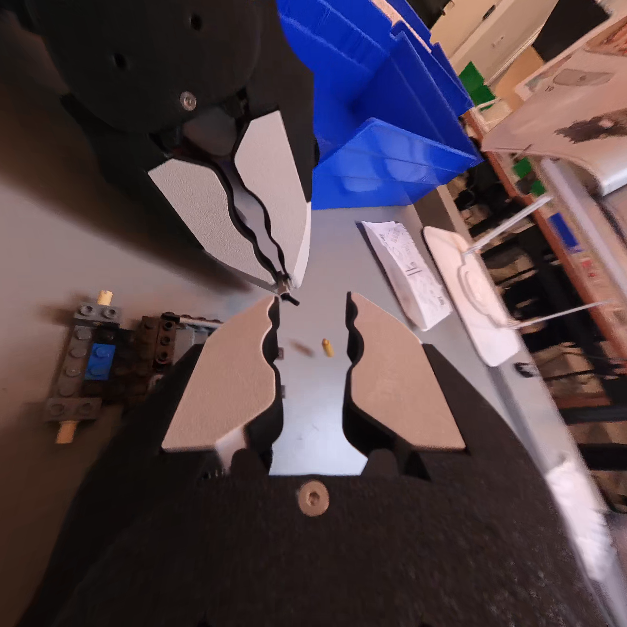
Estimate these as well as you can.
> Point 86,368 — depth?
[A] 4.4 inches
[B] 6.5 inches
[A] 4.4 inches
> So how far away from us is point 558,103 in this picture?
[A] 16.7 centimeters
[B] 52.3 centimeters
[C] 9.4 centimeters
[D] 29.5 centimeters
[D] 29.5 centimeters
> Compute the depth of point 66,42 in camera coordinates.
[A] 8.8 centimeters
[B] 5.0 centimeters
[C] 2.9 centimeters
[A] 8.8 centimeters
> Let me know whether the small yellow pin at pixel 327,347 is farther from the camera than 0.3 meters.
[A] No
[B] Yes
[A] No
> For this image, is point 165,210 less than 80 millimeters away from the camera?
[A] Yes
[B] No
[B] No
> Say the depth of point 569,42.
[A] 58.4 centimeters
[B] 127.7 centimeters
[B] 127.7 centimeters
